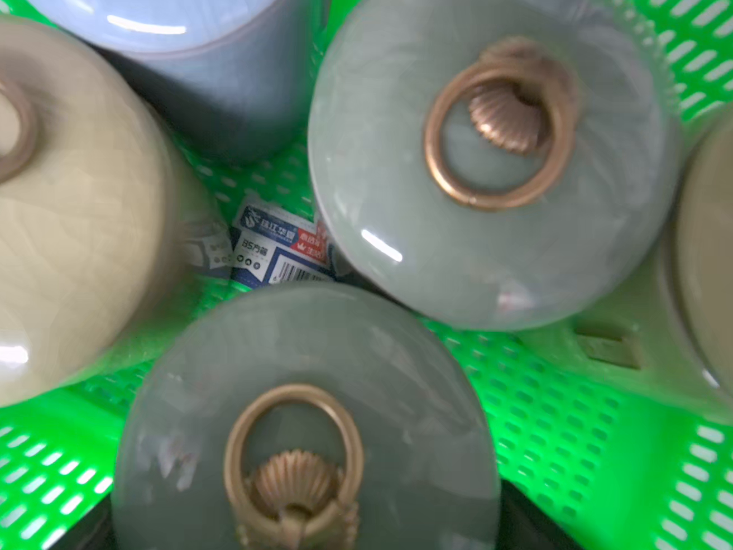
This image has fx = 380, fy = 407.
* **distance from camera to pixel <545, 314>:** 8.2 centimeters
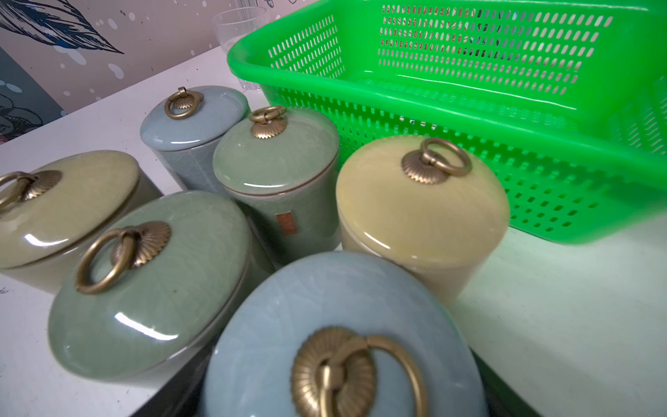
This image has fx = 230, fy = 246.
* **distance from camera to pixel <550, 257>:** 17.5 centimeters
